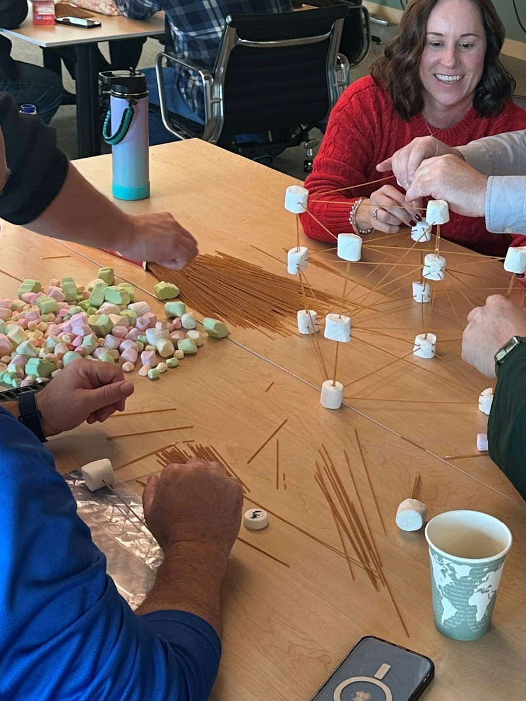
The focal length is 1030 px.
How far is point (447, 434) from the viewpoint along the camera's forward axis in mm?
1612

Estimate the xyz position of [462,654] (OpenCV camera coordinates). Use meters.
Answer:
(0.23, 0.34, 1.21)

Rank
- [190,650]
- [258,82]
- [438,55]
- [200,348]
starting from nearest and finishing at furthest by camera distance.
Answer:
[190,650], [200,348], [438,55], [258,82]

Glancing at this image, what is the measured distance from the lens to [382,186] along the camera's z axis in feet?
7.59

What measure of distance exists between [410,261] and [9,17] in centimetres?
248

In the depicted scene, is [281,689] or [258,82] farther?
[258,82]

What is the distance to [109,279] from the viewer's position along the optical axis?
202 centimetres

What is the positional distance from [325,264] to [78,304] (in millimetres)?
542

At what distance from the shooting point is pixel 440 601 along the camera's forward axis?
1.20m

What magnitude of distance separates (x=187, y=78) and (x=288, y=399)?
270cm

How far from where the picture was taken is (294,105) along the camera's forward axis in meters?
4.00

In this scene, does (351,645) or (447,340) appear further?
(447,340)

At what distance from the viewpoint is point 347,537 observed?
139 cm

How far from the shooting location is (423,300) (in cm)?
203

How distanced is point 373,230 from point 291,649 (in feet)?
4.23

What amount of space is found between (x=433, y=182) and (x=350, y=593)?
87 centimetres

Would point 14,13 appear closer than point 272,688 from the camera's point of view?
No

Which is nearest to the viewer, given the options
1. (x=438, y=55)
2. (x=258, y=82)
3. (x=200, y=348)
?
(x=200, y=348)

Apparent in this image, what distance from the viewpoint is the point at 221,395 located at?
5.58ft

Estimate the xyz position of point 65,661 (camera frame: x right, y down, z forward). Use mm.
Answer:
(-173, 273, 972)

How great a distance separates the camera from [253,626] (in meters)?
1.25

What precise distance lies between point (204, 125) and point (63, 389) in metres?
2.70

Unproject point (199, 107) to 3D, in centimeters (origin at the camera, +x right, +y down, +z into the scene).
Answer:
(-26, -97, 409)
